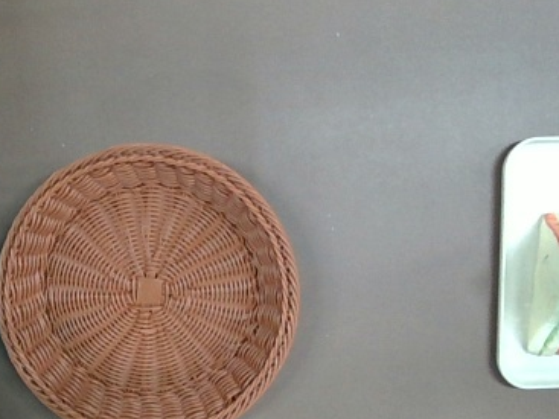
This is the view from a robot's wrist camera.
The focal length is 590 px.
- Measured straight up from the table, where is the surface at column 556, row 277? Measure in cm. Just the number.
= 4.7
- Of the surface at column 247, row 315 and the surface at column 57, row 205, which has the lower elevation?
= surface at column 247, row 315
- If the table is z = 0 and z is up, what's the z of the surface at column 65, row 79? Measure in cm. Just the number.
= 0.0
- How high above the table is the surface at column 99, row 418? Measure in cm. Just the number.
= 4.7
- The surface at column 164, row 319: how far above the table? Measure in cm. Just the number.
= 1.5
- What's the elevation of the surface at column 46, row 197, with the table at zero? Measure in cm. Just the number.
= 5.6
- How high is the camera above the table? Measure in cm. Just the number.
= 61.9
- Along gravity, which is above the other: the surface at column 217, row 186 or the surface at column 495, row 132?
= surface at column 217, row 186
